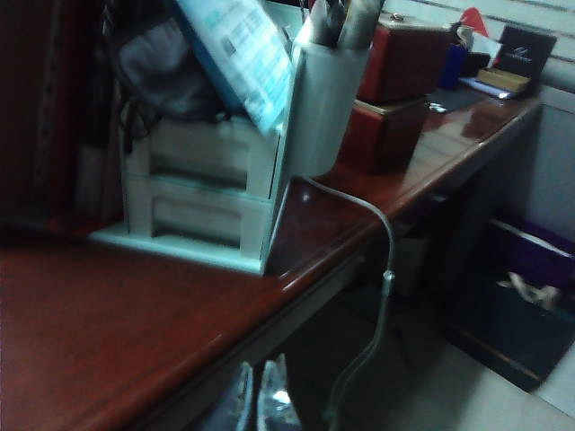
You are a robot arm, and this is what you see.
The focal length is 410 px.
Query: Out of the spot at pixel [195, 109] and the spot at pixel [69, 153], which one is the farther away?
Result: spot at pixel [69, 153]
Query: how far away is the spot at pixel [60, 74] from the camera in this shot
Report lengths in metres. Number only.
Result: 0.289
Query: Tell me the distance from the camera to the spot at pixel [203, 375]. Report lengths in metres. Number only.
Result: 0.272
